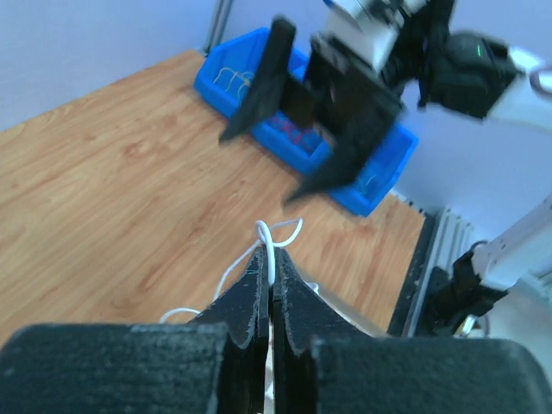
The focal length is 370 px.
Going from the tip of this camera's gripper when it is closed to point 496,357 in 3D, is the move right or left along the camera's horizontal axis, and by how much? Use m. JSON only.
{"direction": "right", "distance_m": 0.022}

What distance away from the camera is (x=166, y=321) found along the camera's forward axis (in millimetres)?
512

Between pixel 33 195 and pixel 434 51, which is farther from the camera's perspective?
pixel 33 195

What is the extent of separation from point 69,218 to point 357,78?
462mm

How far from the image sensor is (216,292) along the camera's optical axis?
566 millimetres

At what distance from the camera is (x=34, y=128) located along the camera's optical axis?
61.4 centimetres

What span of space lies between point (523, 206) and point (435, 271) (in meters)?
0.283

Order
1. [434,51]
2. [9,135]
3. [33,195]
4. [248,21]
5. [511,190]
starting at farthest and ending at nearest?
[248,21]
[511,190]
[9,135]
[33,195]
[434,51]

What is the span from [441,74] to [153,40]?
644mm

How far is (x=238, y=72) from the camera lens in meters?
0.869

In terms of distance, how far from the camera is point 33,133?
607 mm

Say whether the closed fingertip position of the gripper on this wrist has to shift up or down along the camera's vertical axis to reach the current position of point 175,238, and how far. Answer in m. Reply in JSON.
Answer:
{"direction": "down", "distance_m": 0.032}

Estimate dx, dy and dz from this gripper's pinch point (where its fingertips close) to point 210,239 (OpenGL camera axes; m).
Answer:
(-0.108, -0.035, -0.470)

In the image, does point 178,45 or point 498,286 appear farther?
point 178,45

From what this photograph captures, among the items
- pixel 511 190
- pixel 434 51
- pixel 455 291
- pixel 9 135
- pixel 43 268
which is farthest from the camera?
pixel 511 190

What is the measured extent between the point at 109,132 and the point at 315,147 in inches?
16.81

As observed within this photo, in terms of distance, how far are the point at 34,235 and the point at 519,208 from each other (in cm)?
96.3

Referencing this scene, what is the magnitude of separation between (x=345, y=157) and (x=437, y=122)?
62.1cm

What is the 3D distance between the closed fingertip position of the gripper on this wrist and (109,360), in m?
0.118

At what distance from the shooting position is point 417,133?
0.867 meters

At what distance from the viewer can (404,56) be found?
0.346 m

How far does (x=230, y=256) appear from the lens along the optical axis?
0.614 meters

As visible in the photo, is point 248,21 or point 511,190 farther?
point 248,21

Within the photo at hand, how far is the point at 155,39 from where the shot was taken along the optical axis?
2.563ft

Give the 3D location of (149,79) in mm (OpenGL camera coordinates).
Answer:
(-270, 272, -796)

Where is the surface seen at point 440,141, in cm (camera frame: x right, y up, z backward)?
(37.5, 15.1, -85.3)

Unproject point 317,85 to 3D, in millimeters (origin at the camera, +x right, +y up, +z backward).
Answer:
(38, 110, -339)
